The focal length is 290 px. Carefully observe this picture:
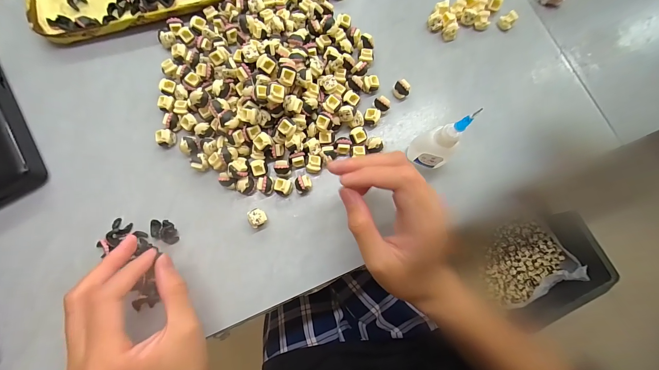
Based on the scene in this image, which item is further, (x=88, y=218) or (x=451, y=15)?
(x=451, y=15)

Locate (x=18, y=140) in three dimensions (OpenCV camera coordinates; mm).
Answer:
(-277, -39, 252)

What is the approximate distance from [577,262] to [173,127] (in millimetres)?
1061

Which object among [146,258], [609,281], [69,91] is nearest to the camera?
[146,258]

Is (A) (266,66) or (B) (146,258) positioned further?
(A) (266,66)

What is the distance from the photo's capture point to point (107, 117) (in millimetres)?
279

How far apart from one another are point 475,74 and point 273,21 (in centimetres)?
21.3

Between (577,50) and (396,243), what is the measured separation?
12.00 inches

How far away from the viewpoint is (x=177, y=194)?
0.270 meters

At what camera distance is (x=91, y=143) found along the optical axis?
0.273m

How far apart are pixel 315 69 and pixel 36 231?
0.293m

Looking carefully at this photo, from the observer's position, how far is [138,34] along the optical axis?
29.6 centimetres

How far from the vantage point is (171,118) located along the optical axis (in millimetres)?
266

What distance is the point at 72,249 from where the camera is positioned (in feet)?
0.833

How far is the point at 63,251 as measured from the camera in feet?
0.830

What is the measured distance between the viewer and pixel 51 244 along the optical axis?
0.835 ft

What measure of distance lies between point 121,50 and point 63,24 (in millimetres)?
55

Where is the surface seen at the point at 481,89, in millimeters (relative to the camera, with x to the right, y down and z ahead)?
(158, -99, 297)

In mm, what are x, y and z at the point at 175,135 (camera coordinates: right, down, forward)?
(-149, -48, 274)

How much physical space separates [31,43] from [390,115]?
1.217 feet

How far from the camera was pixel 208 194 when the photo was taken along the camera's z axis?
10.57 inches

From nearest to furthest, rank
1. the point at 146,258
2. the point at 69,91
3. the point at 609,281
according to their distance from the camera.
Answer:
the point at 146,258 < the point at 69,91 < the point at 609,281

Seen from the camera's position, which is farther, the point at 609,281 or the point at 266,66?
the point at 609,281
